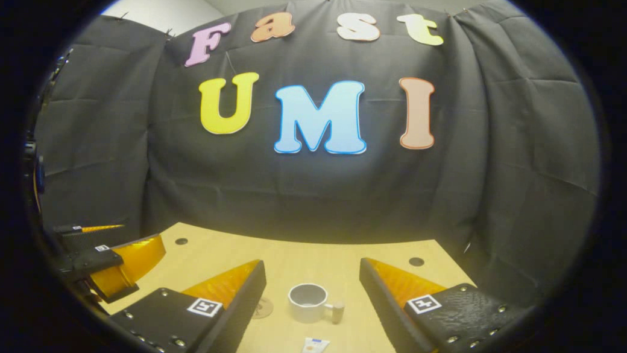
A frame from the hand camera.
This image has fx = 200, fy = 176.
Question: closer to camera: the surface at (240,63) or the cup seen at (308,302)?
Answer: The cup seen at (308,302) is closer to the camera.

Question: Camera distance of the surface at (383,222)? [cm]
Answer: The depth is 74.0cm.

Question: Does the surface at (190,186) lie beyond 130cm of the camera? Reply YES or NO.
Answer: NO.

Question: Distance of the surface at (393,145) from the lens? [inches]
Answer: Roughly 26.6in.

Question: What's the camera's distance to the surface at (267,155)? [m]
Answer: It's 0.744m away.

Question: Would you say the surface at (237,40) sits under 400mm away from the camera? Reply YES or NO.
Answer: NO.

